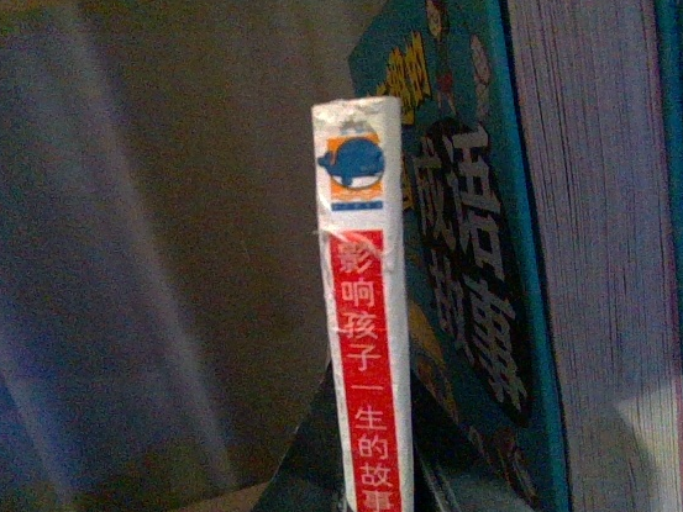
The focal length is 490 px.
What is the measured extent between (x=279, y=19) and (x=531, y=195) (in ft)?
1.037

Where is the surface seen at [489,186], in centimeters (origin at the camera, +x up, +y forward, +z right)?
(1.7, 12.5, 3.7)

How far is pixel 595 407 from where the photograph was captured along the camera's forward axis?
0.422 feet

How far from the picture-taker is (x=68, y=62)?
0.356 m

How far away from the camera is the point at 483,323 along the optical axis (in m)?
0.147

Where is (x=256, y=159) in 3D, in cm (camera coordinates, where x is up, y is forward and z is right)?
(7.6, 39.1, -6.8)

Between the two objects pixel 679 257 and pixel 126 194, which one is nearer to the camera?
pixel 679 257

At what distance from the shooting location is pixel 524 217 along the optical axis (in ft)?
0.384

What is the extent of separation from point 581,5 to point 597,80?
16 mm

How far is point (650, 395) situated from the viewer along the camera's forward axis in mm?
129

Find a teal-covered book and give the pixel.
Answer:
[472, 252]

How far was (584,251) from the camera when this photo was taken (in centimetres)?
11.9

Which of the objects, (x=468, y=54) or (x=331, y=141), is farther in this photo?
(x=468, y=54)

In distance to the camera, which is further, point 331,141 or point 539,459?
point 539,459

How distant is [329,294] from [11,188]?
1.314 ft

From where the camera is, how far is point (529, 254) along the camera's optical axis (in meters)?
0.119

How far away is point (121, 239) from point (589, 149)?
361mm

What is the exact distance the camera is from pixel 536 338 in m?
0.123
